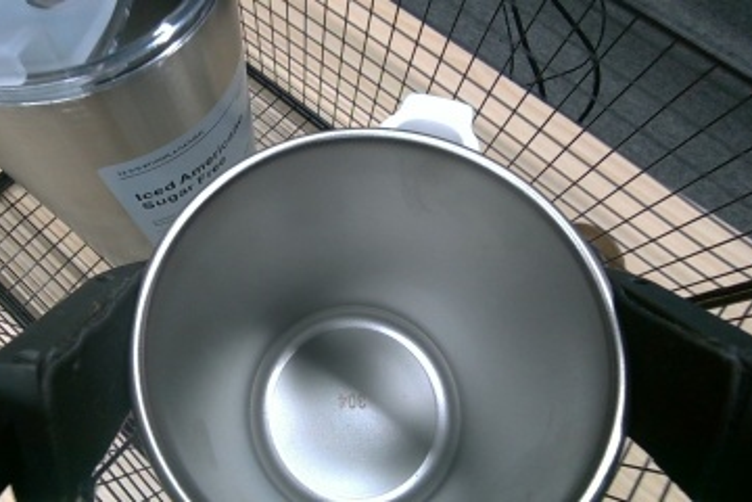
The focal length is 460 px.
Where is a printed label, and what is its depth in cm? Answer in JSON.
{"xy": [159, 180], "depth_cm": 13.7}
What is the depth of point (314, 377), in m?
0.111
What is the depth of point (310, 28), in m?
0.334
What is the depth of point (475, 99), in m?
0.318
